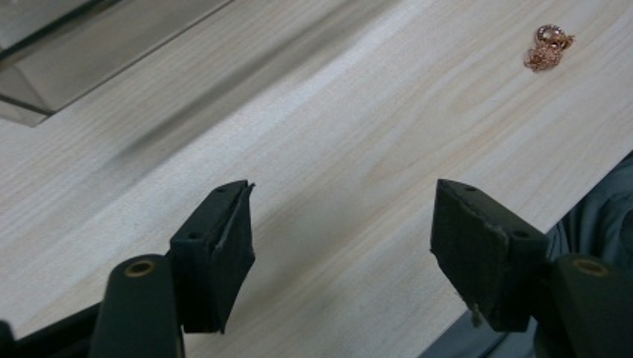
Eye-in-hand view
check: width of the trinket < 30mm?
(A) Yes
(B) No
A

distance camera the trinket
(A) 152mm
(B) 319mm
A

